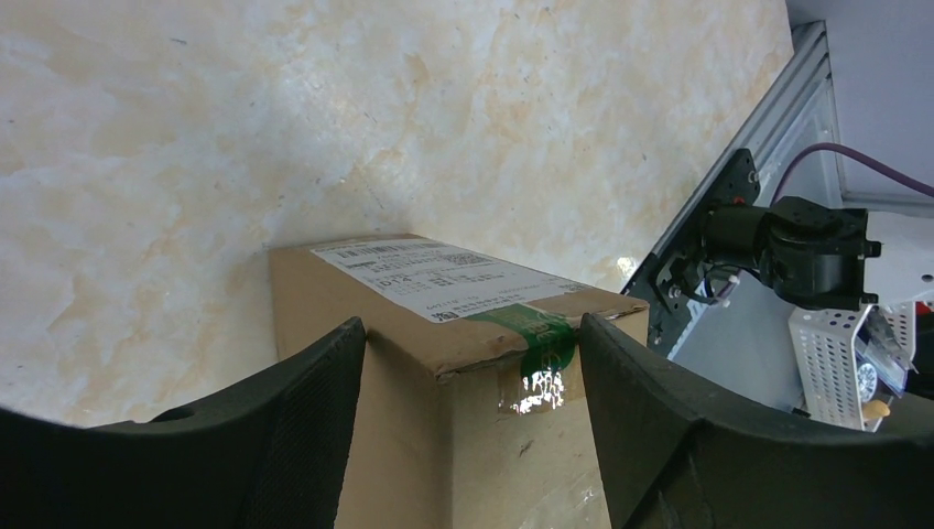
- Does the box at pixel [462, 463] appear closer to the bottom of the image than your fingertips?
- yes
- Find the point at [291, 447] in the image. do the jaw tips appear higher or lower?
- higher
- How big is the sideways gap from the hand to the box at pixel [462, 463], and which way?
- left by 0.3 cm
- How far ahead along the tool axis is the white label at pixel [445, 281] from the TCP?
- 3.8 cm
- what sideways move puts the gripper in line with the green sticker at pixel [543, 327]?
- right by 2.1 cm
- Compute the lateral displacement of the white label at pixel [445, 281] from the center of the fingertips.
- left by 1.2 cm
